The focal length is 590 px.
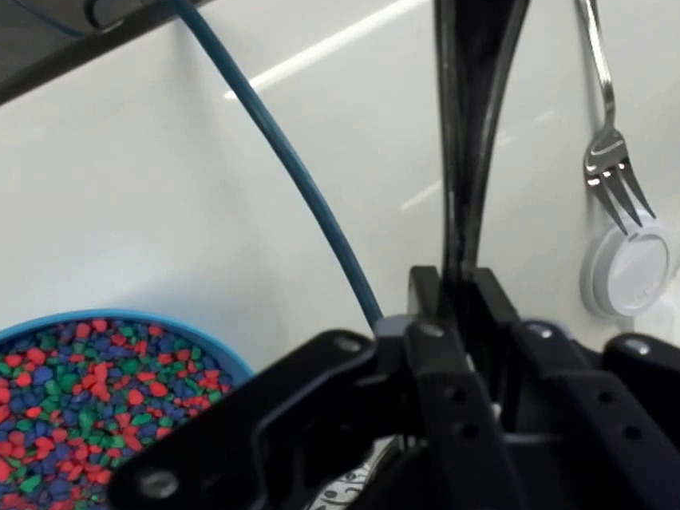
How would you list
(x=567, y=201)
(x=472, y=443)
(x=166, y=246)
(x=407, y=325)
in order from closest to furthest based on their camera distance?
(x=472, y=443), (x=407, y=325), (x=166, y=246), (x=567, y=201)

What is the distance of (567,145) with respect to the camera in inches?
16.36

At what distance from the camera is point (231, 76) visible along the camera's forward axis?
0.272 m

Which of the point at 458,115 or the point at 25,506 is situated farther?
the point at 25,506

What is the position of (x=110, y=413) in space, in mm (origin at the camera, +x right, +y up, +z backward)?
(-112, -77, -287)

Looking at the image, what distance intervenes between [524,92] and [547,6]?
5.5 centimetres

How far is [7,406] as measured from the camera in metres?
0.263

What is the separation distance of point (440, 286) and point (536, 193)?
0.290 m

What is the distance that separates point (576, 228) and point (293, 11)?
0.868ft

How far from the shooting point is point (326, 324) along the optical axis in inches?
14.63

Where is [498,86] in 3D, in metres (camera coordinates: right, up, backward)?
(0.035, 0.038, -0.130)

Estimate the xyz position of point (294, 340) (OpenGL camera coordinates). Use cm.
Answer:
(-2.8, -5.3, -36.5)

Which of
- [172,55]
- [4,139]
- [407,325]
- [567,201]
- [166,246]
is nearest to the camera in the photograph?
[407,325]

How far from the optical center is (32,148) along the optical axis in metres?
0.278

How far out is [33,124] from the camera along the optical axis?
276 mm

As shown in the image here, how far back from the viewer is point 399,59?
1.131 feet

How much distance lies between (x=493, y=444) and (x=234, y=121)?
0.857 feet

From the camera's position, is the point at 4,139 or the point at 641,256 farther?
the point at 641,256

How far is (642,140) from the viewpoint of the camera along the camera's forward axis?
44.3 centimetres

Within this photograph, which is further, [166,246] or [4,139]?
[166,246]

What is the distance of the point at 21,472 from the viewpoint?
0.273 metres

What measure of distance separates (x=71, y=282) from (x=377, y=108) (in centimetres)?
19.4

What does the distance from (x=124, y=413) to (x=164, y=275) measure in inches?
2.92
